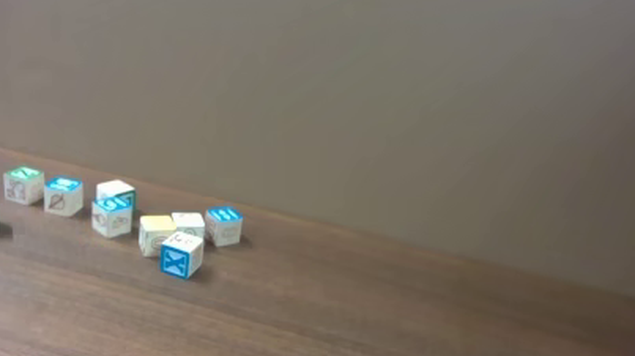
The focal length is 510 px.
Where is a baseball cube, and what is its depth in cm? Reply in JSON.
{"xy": [111, 210], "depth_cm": 51.5}
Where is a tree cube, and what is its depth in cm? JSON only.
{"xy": [22, 180], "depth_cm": 54.7}
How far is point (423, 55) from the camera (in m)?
0.543
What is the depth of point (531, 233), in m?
0.595
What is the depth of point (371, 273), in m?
0.545
